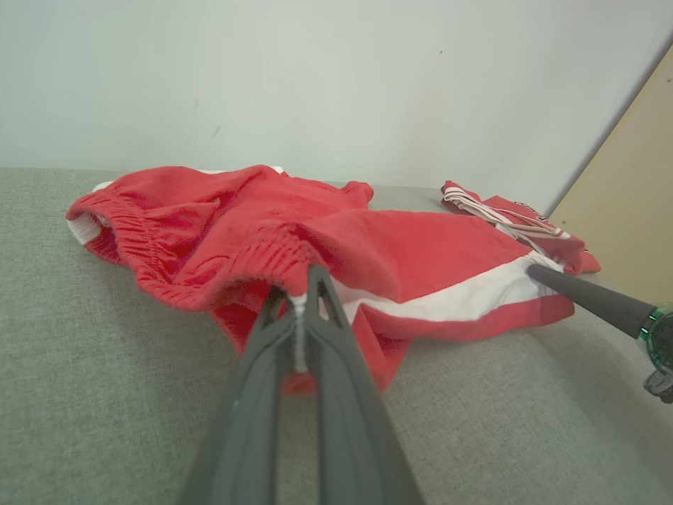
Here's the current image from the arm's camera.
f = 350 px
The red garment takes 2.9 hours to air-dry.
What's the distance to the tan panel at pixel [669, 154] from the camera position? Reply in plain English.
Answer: Somewhere near 1015 millimetres.
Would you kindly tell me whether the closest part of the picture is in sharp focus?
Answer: No, the parts closest to the camera at the bottom look blurred.
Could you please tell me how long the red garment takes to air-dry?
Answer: 2.9 hours
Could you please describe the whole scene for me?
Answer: A crumpled red garment with white parts and ribbed edging lies on a grey surface, with a folded red and white striped piece of fabric behind it on the right. Dark gripper fingers reach in from the bottom, and another dark tool touches the cloth from the right. A pale wall stands behind, with a tan panel at the right edge.
